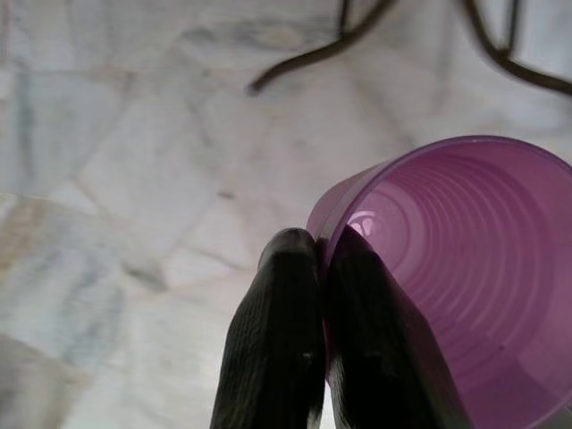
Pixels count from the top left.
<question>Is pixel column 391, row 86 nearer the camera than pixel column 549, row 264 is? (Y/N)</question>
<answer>N.</answer>
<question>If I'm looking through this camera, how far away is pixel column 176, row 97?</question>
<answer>828mm.</answer>
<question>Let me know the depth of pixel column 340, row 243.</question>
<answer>76mm.</answer>
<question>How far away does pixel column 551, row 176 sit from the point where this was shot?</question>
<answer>92mm.</answer>
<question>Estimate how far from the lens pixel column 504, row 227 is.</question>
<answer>123mm.</answer>
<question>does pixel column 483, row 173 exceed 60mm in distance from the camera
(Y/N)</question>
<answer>Y.</answer>
